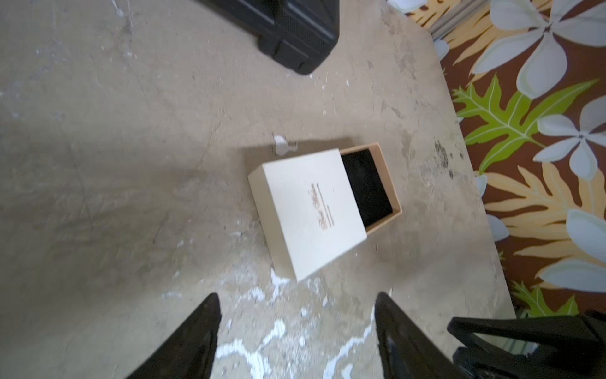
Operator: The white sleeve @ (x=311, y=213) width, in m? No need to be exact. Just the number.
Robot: 0.09
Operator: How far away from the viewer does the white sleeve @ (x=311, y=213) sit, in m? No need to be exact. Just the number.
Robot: 0.19
